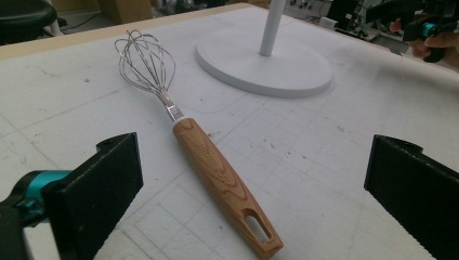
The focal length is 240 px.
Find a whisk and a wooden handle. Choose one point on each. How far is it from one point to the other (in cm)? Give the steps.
Whisk: pixel (147, 62), depth: about 31.0 cm
Wooden handle: pixel (228, 191), depth: about 15.7 cm
Difference in the image plane: about 16.9 cm
Depth difference = 31.0 - 15.7 = 15.3 cm
Straight-line distance = sqrt(difference in the image plane^2 + depth difference^2) = sqrt(16.9^2 + 15.3^2) = 22.8 cm
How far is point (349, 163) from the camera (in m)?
0.220
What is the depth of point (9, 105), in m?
0.210
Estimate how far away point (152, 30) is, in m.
0.402
